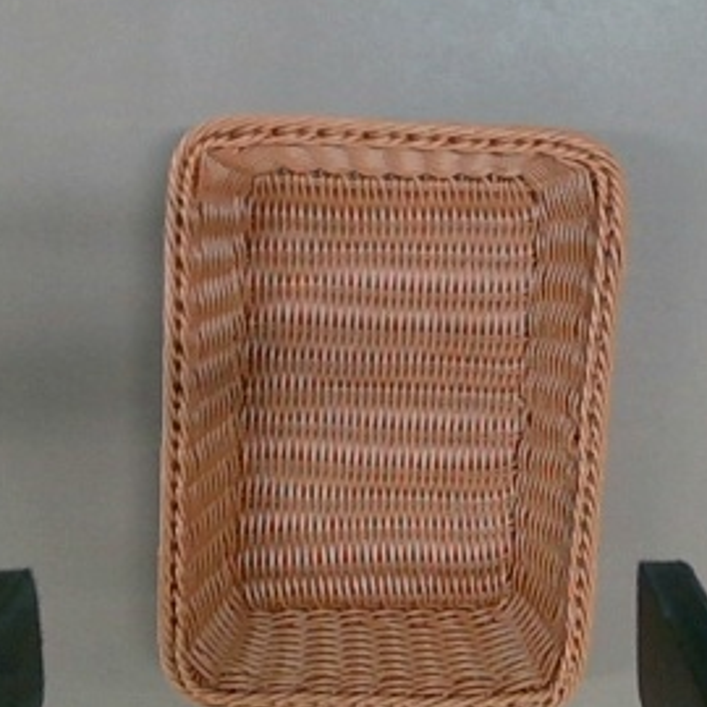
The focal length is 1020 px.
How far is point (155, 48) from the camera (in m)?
0.586
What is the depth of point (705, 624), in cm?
12.9
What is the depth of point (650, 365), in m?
0.618
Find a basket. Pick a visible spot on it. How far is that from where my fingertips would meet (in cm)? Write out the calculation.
Where the fingertips would meet: at (340, 582), depth: about 16.4 cm
Basket: at (394, 420), depth: about 61.2 cm
Ahead = object depth - fingertip depth = 61.2 - 16.4 = 44.8 cm
Right of the fingertips: about 0.3 cm
Down from the fingertips: about 6.5 cm
Distance = sqrt(ahead^2 + right^2 + down^2) = sqrt(44.8^2 + 0.3^2 + 6.5^2) = 45.3 cm
